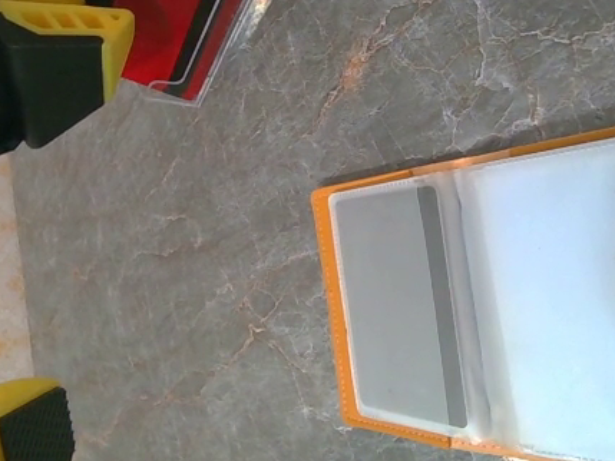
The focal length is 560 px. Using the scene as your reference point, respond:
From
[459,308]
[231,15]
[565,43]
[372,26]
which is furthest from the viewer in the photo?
[231,15]

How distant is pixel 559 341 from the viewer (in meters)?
0.166

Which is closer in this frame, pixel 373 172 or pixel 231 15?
pixel 373 172

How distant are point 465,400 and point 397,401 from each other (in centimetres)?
3.2

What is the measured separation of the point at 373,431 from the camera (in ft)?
0.816

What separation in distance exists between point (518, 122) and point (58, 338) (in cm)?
53.0

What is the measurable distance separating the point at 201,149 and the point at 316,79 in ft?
0.349

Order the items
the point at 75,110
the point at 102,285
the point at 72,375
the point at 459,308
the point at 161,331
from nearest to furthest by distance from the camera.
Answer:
the point at 459,308 < the point at 75,110 < the point at 161,331 < the point at 102,285 < the point at 72,375

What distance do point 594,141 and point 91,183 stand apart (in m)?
0.402

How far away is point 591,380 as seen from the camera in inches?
6.29

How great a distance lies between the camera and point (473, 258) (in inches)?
7.30

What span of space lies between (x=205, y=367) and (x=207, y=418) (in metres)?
0.034

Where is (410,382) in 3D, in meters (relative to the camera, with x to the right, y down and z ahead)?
(0.039, 0.057, 0.214)

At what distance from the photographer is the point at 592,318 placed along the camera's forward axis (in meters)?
0.156

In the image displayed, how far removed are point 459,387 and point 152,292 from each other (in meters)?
0.259

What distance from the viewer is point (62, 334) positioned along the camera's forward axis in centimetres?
56.5

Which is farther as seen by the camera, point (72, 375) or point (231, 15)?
point (72, 375)

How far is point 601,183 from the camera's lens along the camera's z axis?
0.482 feet

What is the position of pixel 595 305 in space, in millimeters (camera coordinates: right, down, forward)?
(82, 21, 155)

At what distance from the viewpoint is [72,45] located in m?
0.214

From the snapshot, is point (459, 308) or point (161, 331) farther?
point (161, 331)

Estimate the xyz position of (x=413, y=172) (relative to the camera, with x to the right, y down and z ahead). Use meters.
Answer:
(0.040, -0.022, 0.207)

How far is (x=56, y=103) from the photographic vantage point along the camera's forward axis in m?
0.231
